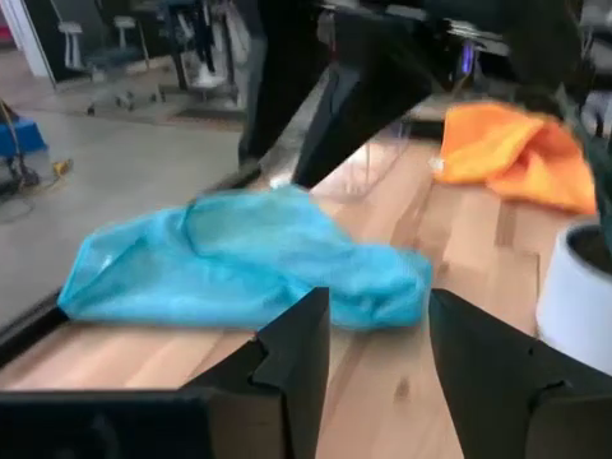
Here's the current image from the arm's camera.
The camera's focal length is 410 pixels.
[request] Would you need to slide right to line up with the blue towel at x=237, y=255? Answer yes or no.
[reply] No
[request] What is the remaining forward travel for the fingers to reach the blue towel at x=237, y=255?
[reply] 26.8 cm
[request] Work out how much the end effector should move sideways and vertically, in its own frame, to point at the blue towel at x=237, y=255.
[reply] Left: 11.2 cm, down: 10.0 cm
